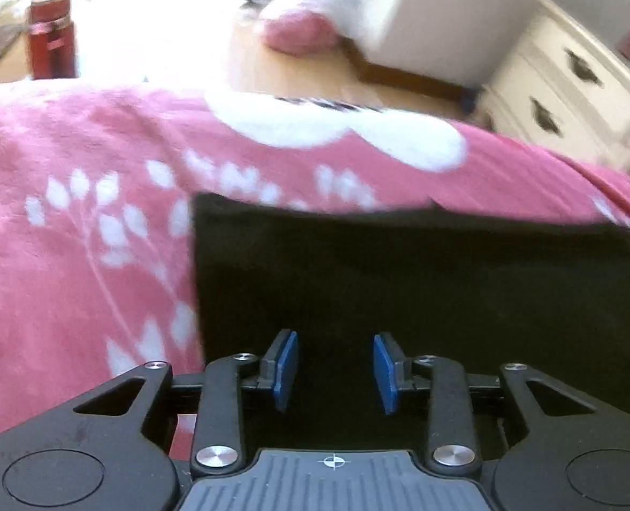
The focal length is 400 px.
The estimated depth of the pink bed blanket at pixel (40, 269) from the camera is 15.0 cm.
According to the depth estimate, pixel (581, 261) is 25.3 cm from the camera.
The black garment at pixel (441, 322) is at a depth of 19.0 cm.
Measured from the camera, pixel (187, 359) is 15.4 cm away.
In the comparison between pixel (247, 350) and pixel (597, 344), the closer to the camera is pixel (247, 350).
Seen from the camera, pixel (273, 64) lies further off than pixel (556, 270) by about 94.9 cm.
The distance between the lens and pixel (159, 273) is 16.9 cm.
